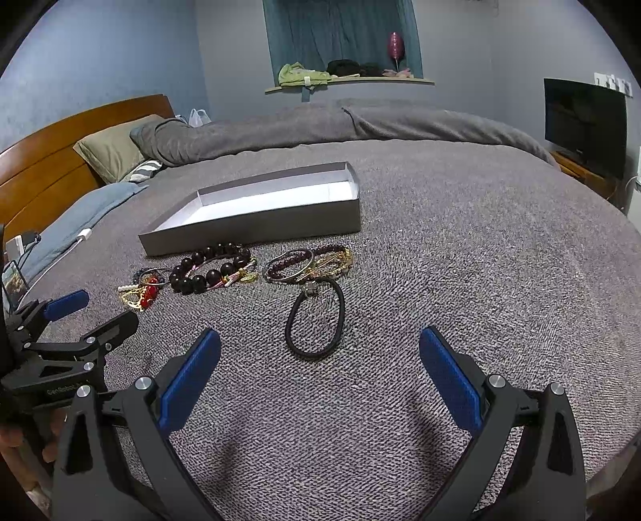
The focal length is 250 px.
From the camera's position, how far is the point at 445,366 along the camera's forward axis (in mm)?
80

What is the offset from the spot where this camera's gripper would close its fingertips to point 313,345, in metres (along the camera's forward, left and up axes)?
(0.025, 0.004, -0.017)

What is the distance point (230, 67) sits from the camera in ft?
5.840

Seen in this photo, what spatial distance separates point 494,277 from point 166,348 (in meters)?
0.273

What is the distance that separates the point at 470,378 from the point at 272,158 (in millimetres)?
720

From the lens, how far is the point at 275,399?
132 mm

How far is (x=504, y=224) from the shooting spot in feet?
0.739

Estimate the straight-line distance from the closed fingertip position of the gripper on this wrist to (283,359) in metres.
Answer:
0.040

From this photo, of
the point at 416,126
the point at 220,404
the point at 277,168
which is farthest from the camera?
the point at 416,126

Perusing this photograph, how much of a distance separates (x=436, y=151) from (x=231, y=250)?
574 millimetres

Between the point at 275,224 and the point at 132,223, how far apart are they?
440 mm

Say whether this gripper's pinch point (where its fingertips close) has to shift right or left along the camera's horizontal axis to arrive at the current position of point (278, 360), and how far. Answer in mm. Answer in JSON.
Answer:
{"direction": "left", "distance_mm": 26}

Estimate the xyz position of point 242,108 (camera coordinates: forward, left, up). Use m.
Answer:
(2.062, 0.752, 1.564)

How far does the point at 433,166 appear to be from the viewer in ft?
1.434

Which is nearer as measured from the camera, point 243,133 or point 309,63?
point 243,133

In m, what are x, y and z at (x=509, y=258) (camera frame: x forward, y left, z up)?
(0.180, -0.180, 0.004)

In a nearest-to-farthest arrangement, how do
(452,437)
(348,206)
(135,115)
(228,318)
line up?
(452,437)
(228,318)
(348,206)
(135,115)

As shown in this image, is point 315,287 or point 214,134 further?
point 214,134

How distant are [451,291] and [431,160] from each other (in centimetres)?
42.1

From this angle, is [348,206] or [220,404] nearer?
[220,404]

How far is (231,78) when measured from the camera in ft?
6.099

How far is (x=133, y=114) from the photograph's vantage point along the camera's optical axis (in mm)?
1061

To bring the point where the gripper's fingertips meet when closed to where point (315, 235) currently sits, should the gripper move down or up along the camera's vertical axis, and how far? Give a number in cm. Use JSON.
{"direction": "up", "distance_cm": 6.6}

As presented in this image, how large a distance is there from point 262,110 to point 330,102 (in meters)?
1.241

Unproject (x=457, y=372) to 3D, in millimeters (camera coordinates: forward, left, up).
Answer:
(71, -49, -39)

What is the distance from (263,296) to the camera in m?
0.188

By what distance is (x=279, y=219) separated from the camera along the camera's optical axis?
24.9cm
